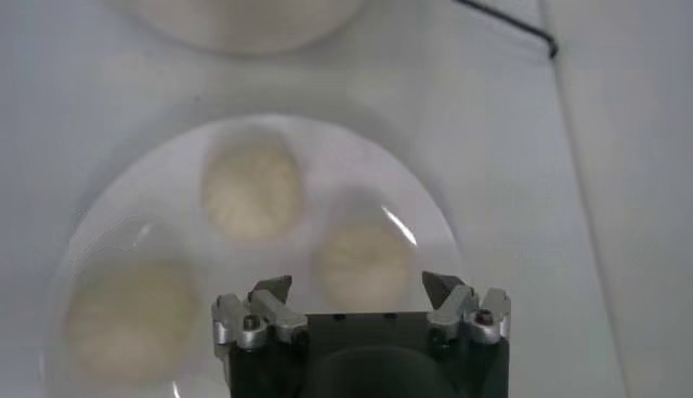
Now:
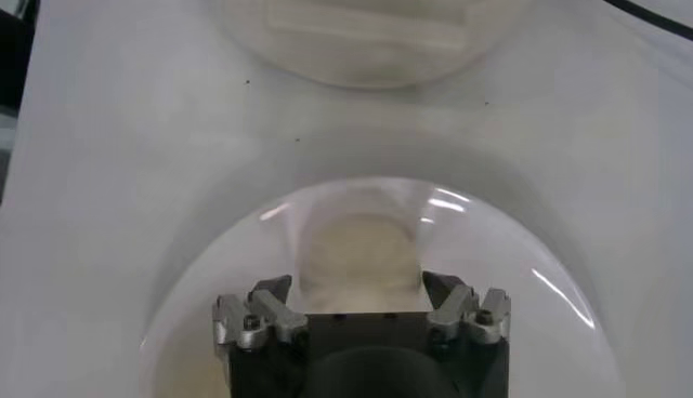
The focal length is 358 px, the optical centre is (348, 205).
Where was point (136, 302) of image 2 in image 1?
[56, 236]
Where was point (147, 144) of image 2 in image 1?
[58, 103]
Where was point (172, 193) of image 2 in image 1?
[85, 142]
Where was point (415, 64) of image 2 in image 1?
[291, 32]
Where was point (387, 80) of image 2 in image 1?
[269, 45]
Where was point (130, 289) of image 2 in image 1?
[48, 226]
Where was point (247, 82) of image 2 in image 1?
[149, 50]
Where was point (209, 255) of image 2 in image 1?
[121, 183]
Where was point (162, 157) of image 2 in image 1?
[74, 113]
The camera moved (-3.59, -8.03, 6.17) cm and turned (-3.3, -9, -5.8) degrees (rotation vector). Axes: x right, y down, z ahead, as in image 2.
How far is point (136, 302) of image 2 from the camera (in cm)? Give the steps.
Same point in image 1: (56, 236)
Lens distortion: small
Corrected for the turn = (56, 236) rotated by (3.3, 9, 5.8) degrees = (139, 189)
Disparity in y = 189 - 302 = -113 px
Pixels from centre = 189 - 205 = -16 px
Depth = (focal length · move down - pixels from centre · move ahead) / disparity = (358 · (-8.03) - (-16) · 6.17) / (-113) = (-2874.74 - (-98.72)) / (-113) = -2776.02 / (-113) = 24.6 cm
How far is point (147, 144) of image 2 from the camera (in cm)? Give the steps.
Same point in image 1: (58, 103)
Lens distortion: small
Corrected for the turn = (58, 103) rotated by (3.3, 9, 5.8) degrees = (148, 68)
Disparity in y = 68 - 144 = -76 px
Pixels from centre = 68 - 205 = -137 px
Depth = (focal length · move down - pixels from centre · move ahead) / disparity = (358 · (-8.03) - (-137) · 6.17) / (-76) = (-2874.74 - (-845.29)) / (-76) = -2029.45 / (-76) = 26.7 cm
